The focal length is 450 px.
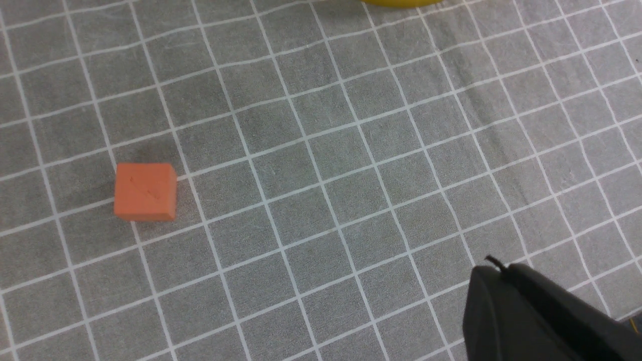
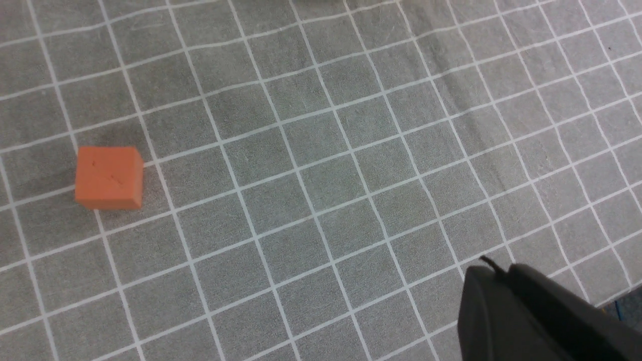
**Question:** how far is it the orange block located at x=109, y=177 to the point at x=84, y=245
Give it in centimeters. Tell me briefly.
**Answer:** Approximately 5.2 cm.

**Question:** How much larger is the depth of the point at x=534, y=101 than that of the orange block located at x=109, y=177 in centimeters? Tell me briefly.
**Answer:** Roughly 14.2 cm.

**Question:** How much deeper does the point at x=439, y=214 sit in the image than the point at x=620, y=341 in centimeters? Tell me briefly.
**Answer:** Estimated 29.5 cm.

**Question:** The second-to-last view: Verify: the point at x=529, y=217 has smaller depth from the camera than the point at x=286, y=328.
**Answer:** Nope

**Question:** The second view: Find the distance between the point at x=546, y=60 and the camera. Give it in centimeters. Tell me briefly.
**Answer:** 45.5 cm or so.

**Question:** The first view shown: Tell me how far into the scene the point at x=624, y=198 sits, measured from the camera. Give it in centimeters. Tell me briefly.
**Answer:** Looks like 42.5 cm.

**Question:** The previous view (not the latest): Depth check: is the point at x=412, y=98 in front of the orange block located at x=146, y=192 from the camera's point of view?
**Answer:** Nope

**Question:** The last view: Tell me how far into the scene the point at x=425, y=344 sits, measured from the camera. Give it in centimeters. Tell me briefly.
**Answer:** It's 34.6 cm away.

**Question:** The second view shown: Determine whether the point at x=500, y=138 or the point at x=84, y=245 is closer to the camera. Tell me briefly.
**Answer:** That would be the point at x=84, y=245.

